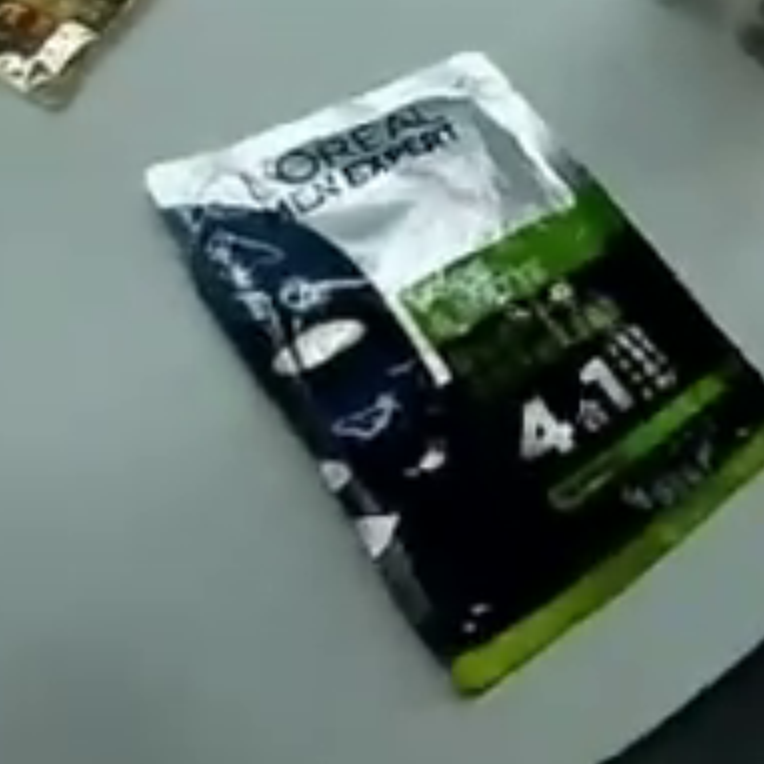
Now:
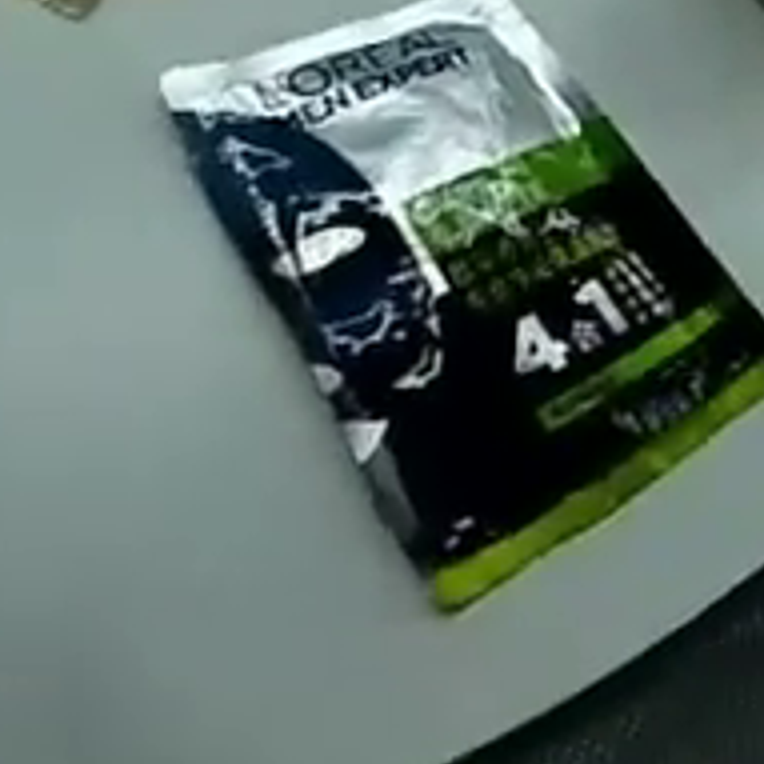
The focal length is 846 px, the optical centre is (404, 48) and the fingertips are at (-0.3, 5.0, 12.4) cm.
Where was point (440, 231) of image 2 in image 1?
[439, 317]
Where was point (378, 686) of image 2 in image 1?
out of view
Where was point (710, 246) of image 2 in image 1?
[710, 312]
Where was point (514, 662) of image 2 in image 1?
[534, 739]
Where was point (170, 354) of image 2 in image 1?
[171, 444]
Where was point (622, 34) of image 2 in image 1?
[610, 91]
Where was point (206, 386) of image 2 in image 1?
[209, 480]
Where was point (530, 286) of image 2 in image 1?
[533, 368]
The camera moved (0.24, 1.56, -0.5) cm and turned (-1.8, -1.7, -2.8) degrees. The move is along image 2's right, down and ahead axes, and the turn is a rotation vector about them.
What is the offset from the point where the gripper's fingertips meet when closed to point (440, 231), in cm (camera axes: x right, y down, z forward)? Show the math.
Match in image 1: (439, 317)
Lens distortion: too large to triangulate
Depth by eye ≈ 22.0 cm
Right of the camera = (x - centre x) · depth / focal length = (440 - 404) · 22.0 / 846 = 0.9 cm
Down from the camera = (y - centre y) · depth / focal length = (231 - 48) · 22.0 / 846 = 4.8 cm
From the fingertips = (right, down, depth) - fingertips = (0.9, 4.8, 22.0) - (-0.3, 5.0, 12.4) = (1.2, -0.2, 9.6) cm
Between the fingers? no
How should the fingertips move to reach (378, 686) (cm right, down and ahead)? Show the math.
Match in image 1: out of view, so can't triangulate
Depth by eye ≈ 14.0 cm
Right of the camera ≈ -0.6 cm
Down from the camera ≈ 13.4 cm
From the fingertips = (right, down, depth) - fingertips = (-0.6, 13.4, 14.0) - (-0.3, 5.0, 12.4) = (-0.3, 8.4, 1.6) cm
Between the fingers? no
